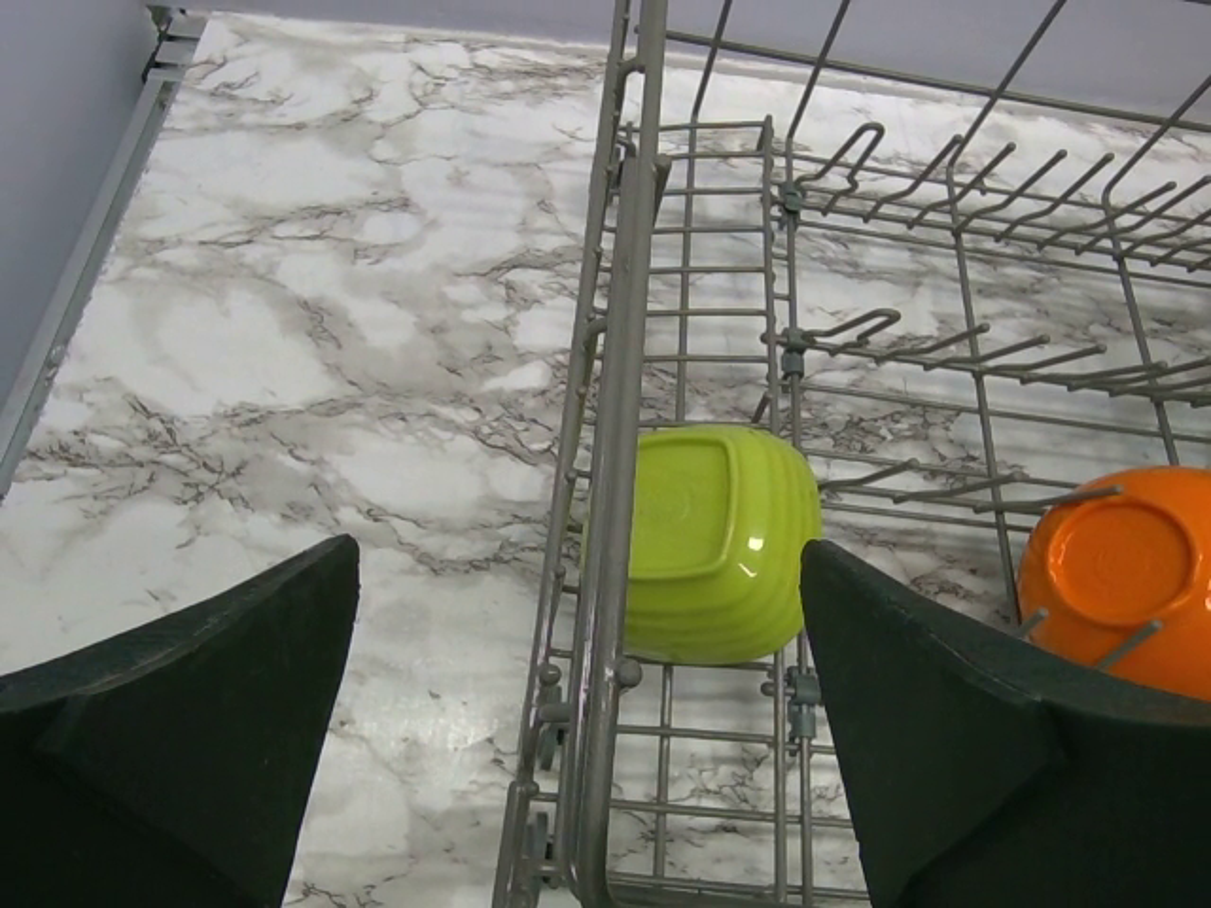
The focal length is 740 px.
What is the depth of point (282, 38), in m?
0.525
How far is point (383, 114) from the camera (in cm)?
50.3
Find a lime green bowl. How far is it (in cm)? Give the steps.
Pixel: (710, 551)
Edge pixels: (717, 664), (734, 426)
Size in the image = √((734 - 717)² + (664 - 426)²) = 239 px
True size ≈ 9.4 cm
Distance = focal length × true size / size in the image = 740 × 9.4 / 239 = 29.1 cm
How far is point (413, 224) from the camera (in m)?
0.464
